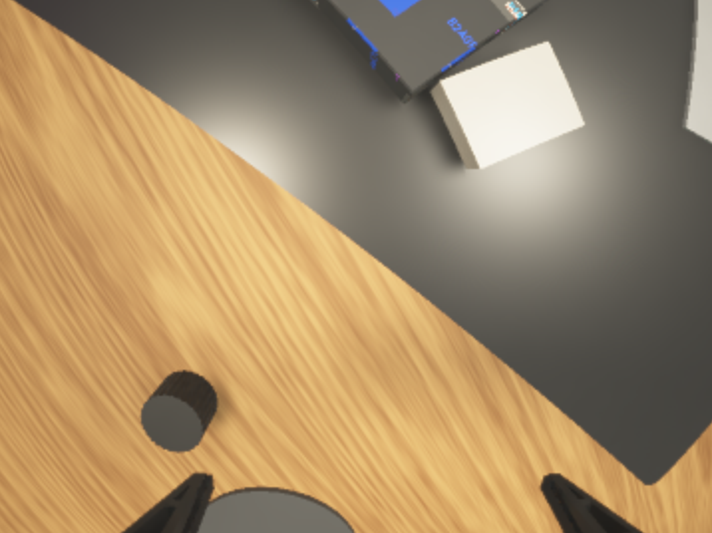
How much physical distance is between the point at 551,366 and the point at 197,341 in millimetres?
165

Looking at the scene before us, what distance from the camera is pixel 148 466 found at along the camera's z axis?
0.208 meters

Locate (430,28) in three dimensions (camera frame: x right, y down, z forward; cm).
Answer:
(2.6, -8.4, 14.3)

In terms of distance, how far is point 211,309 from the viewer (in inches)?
7.50

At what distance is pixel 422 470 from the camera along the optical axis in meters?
0.209

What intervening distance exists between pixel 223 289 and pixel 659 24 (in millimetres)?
242

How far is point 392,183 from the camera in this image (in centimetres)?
18.0

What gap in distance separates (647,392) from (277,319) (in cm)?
19.6

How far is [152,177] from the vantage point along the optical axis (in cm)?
17.8

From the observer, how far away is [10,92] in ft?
0.547

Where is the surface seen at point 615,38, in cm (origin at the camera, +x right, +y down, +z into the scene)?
(11.8, -10.6, 16.6)

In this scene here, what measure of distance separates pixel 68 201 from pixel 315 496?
0.625 ft

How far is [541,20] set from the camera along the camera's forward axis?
0.165m

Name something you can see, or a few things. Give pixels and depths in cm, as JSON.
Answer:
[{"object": "cap", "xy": [179, 412], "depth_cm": 17.3}, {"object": "block", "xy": [508, 106], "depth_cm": 15.3}]

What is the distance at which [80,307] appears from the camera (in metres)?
0.190
